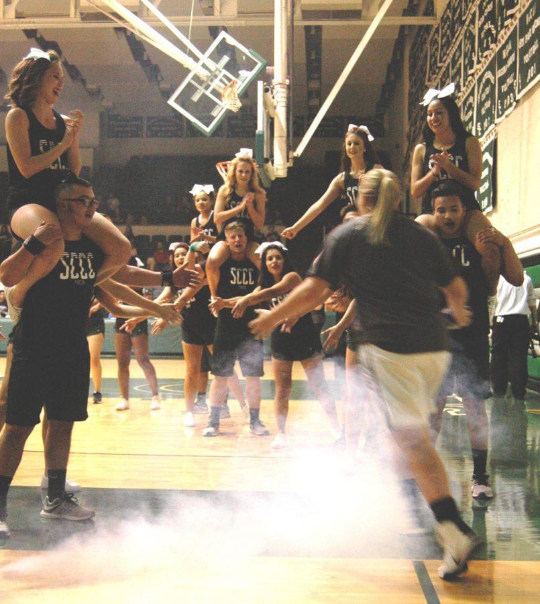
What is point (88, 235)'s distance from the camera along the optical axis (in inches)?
128

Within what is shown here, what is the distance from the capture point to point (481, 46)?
912 centimetres

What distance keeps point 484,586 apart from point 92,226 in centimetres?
227

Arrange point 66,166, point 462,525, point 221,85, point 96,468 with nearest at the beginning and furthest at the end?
point 462,525
point 66,166
point 96,468
point 221,85

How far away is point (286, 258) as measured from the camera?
17.1 ft

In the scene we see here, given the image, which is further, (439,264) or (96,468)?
(96,468)

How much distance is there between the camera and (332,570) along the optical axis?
2602 millimetres

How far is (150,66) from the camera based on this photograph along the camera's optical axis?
60.9 feet

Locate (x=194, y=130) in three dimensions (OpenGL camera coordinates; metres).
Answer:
(-2.44, 5.53, -22.08)

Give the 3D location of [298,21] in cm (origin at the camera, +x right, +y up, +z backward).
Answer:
(52, 518, -1263)

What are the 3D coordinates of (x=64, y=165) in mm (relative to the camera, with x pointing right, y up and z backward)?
(-1002, 666, -3342)

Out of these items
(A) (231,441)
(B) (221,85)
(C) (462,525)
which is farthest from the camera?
(B) (221,85)

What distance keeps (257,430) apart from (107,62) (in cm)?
1562

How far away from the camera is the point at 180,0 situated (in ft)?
42.4

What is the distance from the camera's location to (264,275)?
5.20 m

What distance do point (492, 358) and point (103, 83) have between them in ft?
54.0

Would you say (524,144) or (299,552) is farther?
(524,144)

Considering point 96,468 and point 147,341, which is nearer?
point 96,468

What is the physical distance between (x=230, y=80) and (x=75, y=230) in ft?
26.9

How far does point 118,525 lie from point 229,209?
3.41 metres

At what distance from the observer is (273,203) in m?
20.4

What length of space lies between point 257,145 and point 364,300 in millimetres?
7036

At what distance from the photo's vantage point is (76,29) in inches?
640
